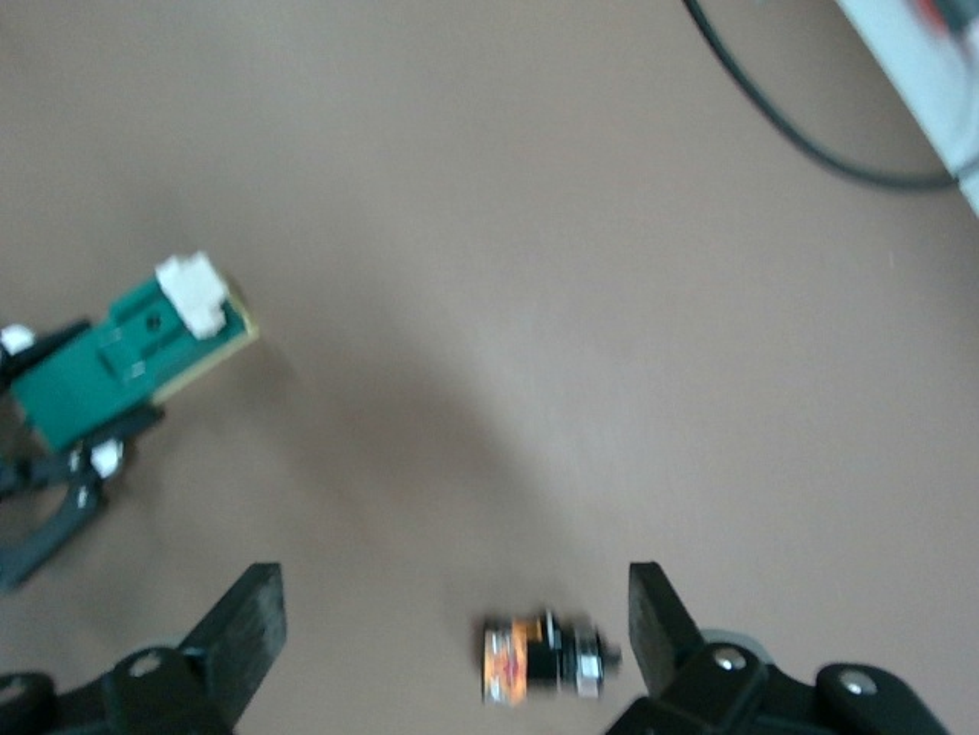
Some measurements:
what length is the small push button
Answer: 7.6 cm
